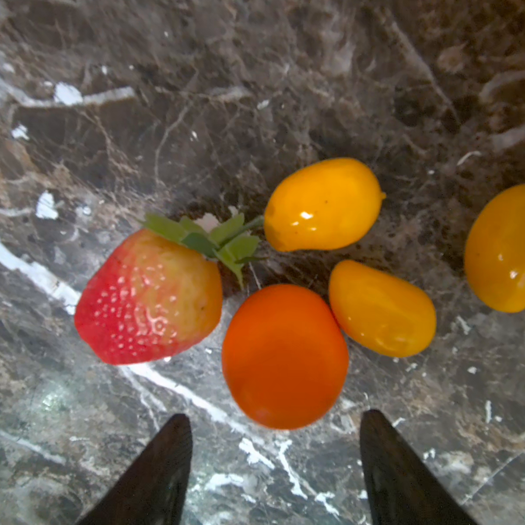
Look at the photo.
Question: What is the lateral distance, with direction, from the gripper tips to the red strawberry @ <150, 303>? Roughly is fine.
Answer: 0.04 metres left

Question: The red strawberry @ <150, 303> — how far ahead of the fingertips along the approach axis? Roughly is fine.
Answer: 0.01 metres

Question: Tell me whether the red strawberry @ <150, 303> is above or below the gripper axis in the wrist view, and how far. Roughly is fine.
Answer: 0.04 metres up

